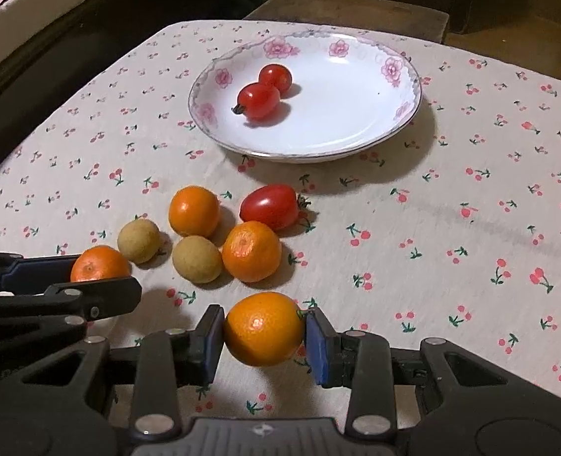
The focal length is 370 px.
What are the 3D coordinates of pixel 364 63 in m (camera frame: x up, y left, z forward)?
(0.153, -0.080, 0.316)

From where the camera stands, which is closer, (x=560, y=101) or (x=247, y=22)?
(x=560, y=101)

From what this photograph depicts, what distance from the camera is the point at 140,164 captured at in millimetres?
292

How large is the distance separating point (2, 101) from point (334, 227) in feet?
1.344

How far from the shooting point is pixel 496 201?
0.750ft

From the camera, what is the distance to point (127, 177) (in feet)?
0.941

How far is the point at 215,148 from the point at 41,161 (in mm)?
191

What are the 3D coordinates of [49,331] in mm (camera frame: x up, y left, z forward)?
(-33, 72, 97)

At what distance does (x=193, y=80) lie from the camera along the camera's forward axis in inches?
14.39

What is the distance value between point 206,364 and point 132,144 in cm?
26.5

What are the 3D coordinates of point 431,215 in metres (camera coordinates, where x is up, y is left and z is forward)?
(0.008, -0.099, 0.229)

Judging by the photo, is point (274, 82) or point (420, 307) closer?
point (420, 307)

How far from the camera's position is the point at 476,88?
304mm

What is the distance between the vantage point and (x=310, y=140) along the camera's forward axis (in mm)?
276

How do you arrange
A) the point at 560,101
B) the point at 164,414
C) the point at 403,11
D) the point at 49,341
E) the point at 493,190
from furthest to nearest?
the point at 403,11 → the point at 560,101 → the point at 493,190 → the point at 49,341 → the point at 164,414

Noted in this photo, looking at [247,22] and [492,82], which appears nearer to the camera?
[492,82]

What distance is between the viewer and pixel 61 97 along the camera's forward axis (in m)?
0.419

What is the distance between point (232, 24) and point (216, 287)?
0.379 metres

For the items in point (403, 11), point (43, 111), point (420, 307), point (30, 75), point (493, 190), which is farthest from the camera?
point (403, 11)

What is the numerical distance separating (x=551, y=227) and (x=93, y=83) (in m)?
0.495

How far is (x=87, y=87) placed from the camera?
0.392 meters

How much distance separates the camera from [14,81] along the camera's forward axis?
0.342m

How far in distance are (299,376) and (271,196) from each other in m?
0.107
